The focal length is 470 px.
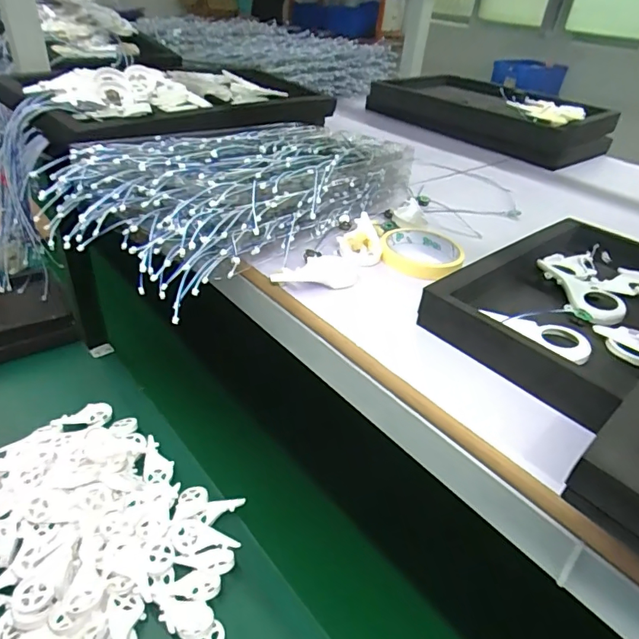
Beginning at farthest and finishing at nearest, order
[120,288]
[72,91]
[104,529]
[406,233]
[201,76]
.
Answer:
[120,288] > [201,76] > [104,529] > [72,91] > [406,233]

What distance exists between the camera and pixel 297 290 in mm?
439

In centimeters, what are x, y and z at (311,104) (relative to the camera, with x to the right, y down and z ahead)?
(-1.4, -38.1, 83.6)

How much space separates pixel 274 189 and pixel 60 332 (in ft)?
2.567

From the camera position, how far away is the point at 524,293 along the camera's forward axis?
1.509 feet

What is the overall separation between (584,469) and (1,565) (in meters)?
0.730

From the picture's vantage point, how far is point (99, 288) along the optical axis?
4.144 ft

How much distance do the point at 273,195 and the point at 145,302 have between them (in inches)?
36.73

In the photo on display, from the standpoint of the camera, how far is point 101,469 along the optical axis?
0.719m

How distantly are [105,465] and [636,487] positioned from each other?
2.353 ft

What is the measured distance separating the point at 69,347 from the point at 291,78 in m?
0.753

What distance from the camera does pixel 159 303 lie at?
1.258 metres

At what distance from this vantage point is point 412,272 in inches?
19.72

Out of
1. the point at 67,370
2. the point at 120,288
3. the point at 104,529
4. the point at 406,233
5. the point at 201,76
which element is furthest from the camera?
the point at 120,288

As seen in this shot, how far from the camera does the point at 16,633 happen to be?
55.9cm

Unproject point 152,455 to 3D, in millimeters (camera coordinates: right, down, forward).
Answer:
(-279, 228, 791)

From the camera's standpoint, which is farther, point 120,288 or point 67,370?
point 120,288

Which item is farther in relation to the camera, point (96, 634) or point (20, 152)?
point (20, 152)

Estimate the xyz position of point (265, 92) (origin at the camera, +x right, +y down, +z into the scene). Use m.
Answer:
(-0.091, -0.384, 0.801)

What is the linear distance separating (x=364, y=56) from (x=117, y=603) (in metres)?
1.244

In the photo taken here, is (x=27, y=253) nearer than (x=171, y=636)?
No

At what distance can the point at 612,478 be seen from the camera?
0.214 m

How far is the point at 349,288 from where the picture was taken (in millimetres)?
450
